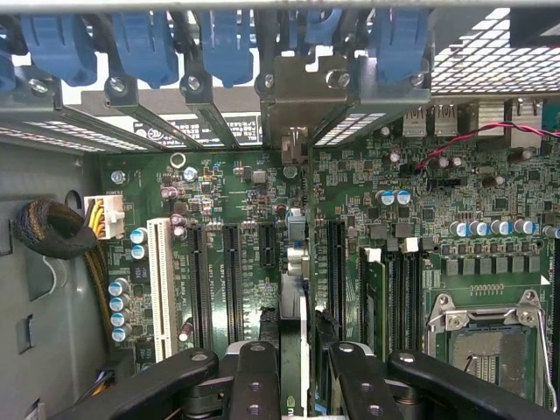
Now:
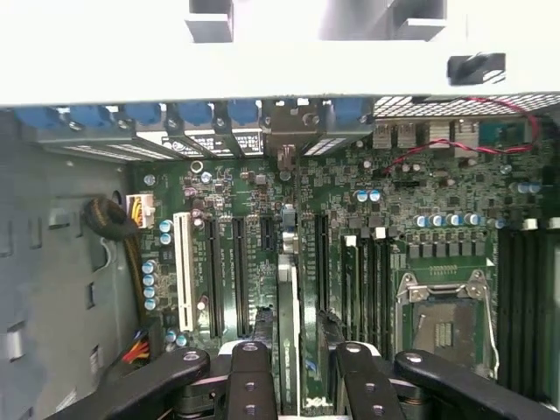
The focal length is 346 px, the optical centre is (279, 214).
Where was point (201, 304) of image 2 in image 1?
[183, 335]
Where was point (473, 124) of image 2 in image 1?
[536, 105]
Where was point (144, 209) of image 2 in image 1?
[108, 215]
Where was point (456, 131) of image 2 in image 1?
[513, 114]
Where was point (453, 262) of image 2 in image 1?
[500, 280]
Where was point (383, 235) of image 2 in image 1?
[416, 248]
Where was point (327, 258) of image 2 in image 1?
[343, 276]
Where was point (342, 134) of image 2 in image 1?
[383, 104]
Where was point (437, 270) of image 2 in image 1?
[480, 290]
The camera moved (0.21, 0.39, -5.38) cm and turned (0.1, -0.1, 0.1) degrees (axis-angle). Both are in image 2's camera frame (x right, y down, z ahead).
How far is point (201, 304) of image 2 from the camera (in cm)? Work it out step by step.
Match in image 1: (183, 335)
Lens distortion: small
Without the rotation = (183, 335) rotated by (-0.1, 0.1, -0.1) degrees = (184, 336)
Parallax in y = 336 - 304 = 32 px
Pixels from centre = 336 - 214 = 122 px
Depth = (focal length * move down - pixels from centre * move ahead) / parallax = (346 * 0.39 - 122 * (-5.38)) / 32 = (134.94 - (-656.36)) / 32 = 791.3 / 32 = 24.7 cm
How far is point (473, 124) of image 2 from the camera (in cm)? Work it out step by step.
Match in image 1: (536, 105)
Lens distortion: small
Without the rotation = (536, 105) rotated by (-0.1, 0.1, -0.1) degrees = (537, 105)
Parallax in x = 537 - 473 = 64 px
Pixels from centre = 537 - 279 = 258 px
Depth = (focal length * move right - pixels from centre * move ahead) / parallax = (346 * 0.21 - 258 * (-5.38)) / 64 = (72.66 - (-1388.04)) / 64 = 1460.7 / 64 = 22.8 cm
